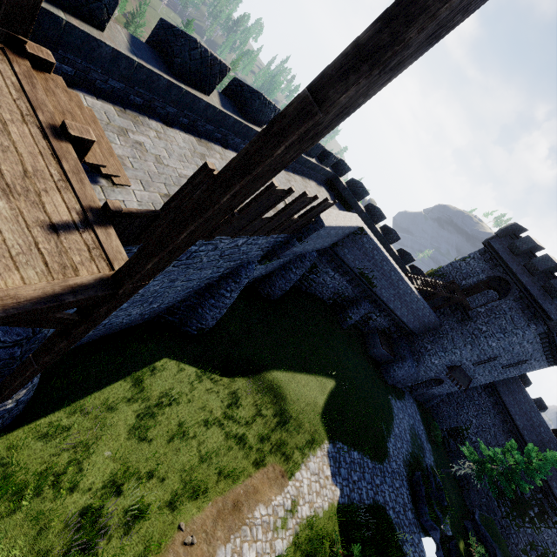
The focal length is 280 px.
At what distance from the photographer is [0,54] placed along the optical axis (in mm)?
3785

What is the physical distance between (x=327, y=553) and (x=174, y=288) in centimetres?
1289

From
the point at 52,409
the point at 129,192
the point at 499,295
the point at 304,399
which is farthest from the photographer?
the point at 499,295

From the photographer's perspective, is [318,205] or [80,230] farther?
[318,205]

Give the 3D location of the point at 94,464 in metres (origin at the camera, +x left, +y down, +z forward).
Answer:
(5.63, 5.69, 8.52)

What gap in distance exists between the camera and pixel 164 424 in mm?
10930

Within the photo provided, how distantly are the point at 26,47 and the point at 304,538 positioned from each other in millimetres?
16505

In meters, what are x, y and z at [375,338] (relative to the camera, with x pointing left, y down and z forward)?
(-9.75, 6.07, 27.97)

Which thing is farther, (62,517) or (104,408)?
(104,408)

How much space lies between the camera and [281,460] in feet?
43.4

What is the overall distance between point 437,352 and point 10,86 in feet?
104

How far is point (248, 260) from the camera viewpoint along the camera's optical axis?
12453 mm

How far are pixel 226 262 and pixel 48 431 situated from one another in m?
7.47

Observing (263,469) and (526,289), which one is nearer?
(263,469)

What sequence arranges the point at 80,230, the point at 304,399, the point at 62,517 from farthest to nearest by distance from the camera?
the point at 304,399 > the point at 62,517 > the point at 80,230

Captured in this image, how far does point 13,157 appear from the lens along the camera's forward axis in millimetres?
3277

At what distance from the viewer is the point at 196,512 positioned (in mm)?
9555

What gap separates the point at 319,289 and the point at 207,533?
17534 millimetres

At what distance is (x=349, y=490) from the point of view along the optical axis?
49.6ft

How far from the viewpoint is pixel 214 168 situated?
4133 mm

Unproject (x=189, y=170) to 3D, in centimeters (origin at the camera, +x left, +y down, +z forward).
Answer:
(235, -285, 732)

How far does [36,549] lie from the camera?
21.7 feet

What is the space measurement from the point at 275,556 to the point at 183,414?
19.9ft
